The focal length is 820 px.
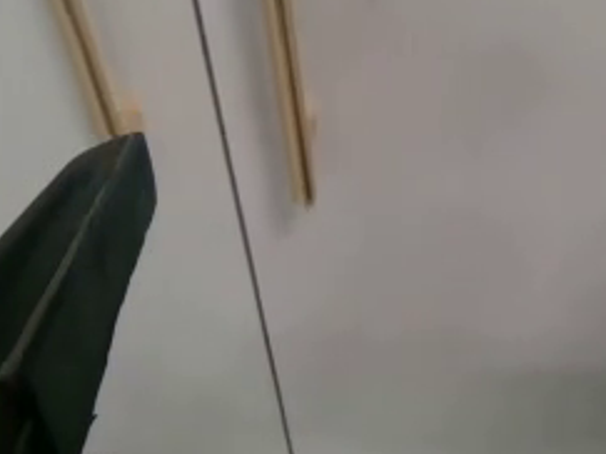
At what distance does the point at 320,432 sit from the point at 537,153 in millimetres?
305

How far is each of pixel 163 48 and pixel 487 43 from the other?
0.135 m

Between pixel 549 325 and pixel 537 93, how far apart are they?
6.89 inches

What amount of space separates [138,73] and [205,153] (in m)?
0.052

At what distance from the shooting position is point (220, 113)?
36.9 centimetres

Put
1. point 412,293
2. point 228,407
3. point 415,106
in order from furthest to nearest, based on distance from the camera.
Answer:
point 228,407 → point 412,293 → point 415,106

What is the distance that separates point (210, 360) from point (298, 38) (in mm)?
262

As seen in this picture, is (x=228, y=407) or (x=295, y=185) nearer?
(x=295, y=185)

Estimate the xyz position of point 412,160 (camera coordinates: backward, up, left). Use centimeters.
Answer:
(-37.7, 3.1, -5.2)

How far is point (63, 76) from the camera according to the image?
0.364 m

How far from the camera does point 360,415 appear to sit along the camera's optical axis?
56.6 cm

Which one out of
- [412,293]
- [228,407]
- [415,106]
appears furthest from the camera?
[228,407]

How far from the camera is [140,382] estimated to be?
55.9cm

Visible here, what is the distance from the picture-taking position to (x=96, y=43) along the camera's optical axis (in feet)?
1.137

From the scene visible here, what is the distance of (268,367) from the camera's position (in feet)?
1.734

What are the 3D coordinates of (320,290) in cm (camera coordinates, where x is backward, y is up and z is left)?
(-46.2, -3.5, -1.1)

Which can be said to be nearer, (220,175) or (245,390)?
(220,175)

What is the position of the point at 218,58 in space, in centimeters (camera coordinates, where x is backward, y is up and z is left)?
(-34.5, 7.1, 3.5)

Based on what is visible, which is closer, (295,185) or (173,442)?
(295,185)

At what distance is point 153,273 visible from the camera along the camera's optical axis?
46.6 centimetres

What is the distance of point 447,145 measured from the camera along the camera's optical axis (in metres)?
0.368

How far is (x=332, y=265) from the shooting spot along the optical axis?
445mm

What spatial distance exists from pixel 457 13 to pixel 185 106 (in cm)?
12.9
